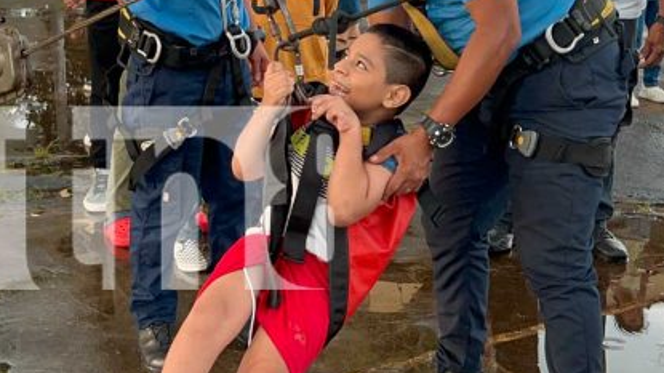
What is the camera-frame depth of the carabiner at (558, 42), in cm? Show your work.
Opposite edges: (544, 36), (584, 36)
Real span parallel to the image plane ≈ 11.5 cm
Span in the image = 584 − 544 = 40 px
Focal length ≈ 1110 px
Depth = focal length × real span / span in the image = 1110 × 11.5 / 40 = 319.1 cm
